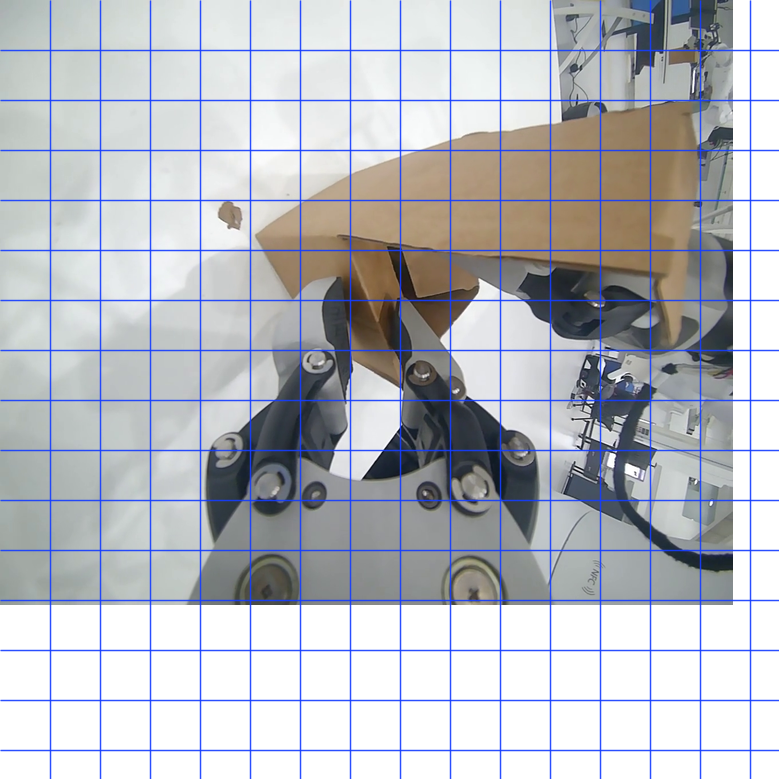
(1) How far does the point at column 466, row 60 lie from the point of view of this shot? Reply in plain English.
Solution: Roughly 248 mm from the viewpoint.
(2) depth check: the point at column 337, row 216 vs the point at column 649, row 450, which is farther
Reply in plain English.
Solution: The point at column 649, row 450 is further.
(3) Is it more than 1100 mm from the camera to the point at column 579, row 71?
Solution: yes
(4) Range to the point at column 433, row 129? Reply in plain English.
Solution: The depth is 235 mm.
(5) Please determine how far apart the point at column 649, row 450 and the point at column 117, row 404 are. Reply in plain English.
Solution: Looks like 5954 mm.
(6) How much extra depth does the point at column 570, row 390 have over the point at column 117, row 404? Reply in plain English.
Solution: About 4206 mm further away.
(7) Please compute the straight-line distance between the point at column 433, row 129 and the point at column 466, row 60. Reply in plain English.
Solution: It's about 89 mm.
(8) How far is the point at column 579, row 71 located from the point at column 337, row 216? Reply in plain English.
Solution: 3165 mm
